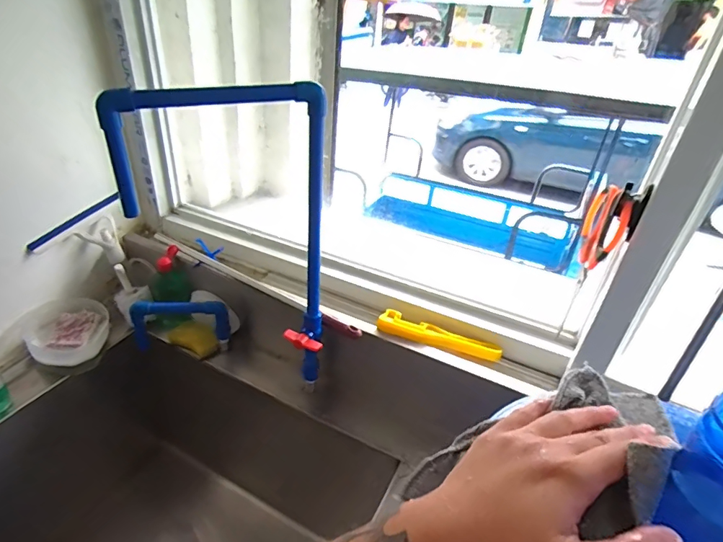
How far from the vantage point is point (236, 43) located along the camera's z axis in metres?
0.989

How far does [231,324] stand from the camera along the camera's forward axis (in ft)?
2.874

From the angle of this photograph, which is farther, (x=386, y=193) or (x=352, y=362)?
(x=386, y=193)

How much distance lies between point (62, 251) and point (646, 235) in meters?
0.943

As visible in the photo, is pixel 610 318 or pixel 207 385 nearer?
pixel 610 318

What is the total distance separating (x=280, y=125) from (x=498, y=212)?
1.759 metres

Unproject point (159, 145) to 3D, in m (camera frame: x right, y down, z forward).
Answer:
(-0.419, -0.258, 0.899)

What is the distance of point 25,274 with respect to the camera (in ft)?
2.565

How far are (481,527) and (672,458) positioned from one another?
0.392ft

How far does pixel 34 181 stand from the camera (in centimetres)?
78.5

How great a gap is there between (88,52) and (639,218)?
3.199 feet

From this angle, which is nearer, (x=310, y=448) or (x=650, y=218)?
(x=650, y=218)

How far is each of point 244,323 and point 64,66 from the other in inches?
22.44

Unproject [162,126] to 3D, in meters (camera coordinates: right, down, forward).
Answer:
(-0.401, -0.290, 0.874)

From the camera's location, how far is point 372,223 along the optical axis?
4.330ft

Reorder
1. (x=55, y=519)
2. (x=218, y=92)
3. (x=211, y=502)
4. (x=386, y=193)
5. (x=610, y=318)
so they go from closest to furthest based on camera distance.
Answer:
1. (x=218, y=92)
2. (x=610, y=318)
3. (x=55, y=519)
4. (x=211, y=502)
5. (x=386, y=193)

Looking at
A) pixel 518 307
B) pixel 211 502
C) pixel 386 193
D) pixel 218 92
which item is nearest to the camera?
pixel 218 92

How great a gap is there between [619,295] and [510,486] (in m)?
0.421

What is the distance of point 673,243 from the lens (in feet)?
1.784

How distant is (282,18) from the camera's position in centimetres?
99.9

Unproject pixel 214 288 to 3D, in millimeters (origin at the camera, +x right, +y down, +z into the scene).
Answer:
(-292, 35, 868)

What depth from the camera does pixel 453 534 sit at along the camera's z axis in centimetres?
25.4

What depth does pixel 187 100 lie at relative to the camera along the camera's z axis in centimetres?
47.2
